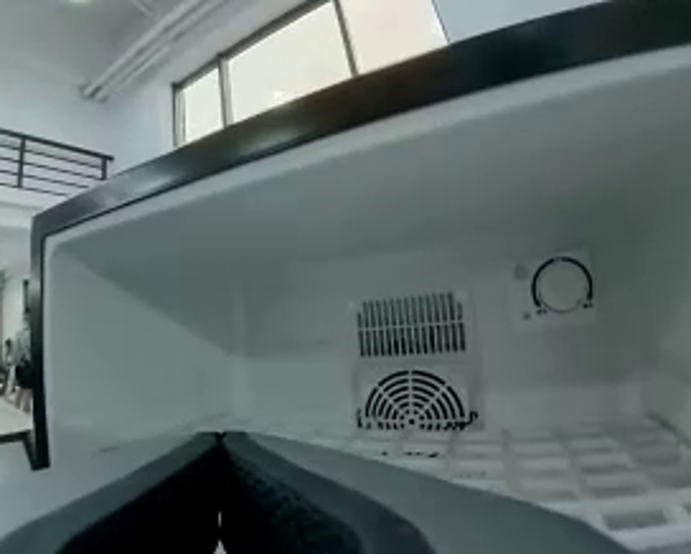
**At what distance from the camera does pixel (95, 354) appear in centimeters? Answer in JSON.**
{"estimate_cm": 22.4}

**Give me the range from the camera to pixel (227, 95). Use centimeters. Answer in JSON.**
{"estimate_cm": 416.3}

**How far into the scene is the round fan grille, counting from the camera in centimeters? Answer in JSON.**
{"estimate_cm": 30.8}

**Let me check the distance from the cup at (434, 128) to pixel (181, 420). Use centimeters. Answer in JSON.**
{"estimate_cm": null}

